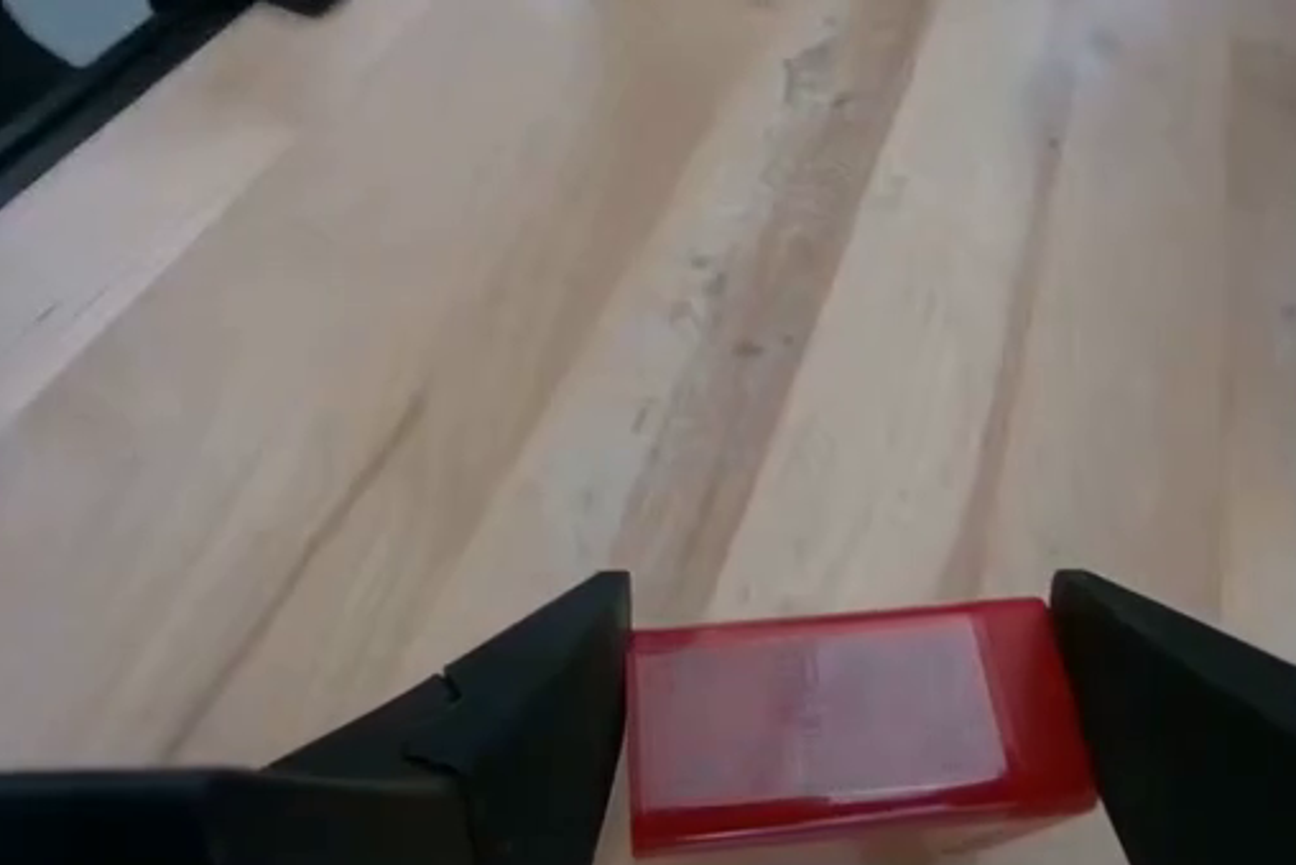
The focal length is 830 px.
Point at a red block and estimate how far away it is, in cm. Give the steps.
Location: (848, 728)
Edge pixels: (629, 747), (1076, 710)
Size in the image = sqrt((1076 - 629)^2 + (747 - 710)^2) = 449 px
True size ≈ 5.1 cm
Depth = focal length * true size / size in the image = 830 * 5.1 / 449 = 9.4 cm
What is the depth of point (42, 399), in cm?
12.8
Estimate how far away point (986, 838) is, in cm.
10.3
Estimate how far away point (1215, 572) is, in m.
0.14
